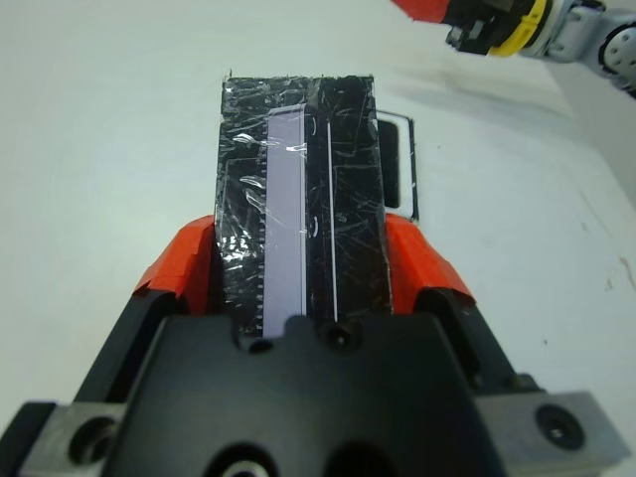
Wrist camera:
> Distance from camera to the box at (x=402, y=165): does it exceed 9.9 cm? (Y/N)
Y.
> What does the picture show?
A gripper with orange-red fingertips holds a shiny black rectangular block with a pale lilac stripe over a white surface, with part of another robot arm at the top right.
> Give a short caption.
Gripper holding a dark block
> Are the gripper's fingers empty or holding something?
Holding something
